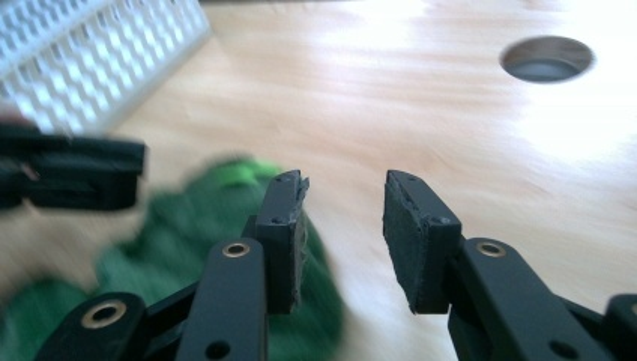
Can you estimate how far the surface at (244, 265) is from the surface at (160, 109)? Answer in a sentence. I'd say 27.8cm.
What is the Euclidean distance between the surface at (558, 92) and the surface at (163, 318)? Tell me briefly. About 22.4cm, straight-line.
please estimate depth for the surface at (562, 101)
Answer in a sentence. It's 18.3cm away.
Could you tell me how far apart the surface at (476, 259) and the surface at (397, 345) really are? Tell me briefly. Looks like 8.1cm.
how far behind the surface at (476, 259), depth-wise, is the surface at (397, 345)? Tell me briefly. 6.4cm more distance.
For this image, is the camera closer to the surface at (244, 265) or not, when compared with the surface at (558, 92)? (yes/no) Yes.
